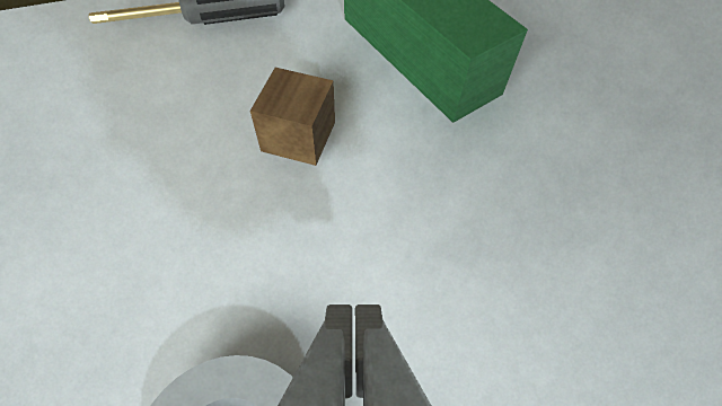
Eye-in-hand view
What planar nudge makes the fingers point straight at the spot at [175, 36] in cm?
10.5 cm to the left, 10.6 cm up
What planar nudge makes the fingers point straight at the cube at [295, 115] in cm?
2.6 cm to the left, 5.9 cm up
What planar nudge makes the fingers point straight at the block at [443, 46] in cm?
4.3 cm to the right, 9.1 cm up
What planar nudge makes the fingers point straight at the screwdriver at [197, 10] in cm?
8.8 cm to the left, 11.9 cm up
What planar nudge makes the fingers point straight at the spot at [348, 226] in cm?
0.2 cm to the left, 1.0 cm up
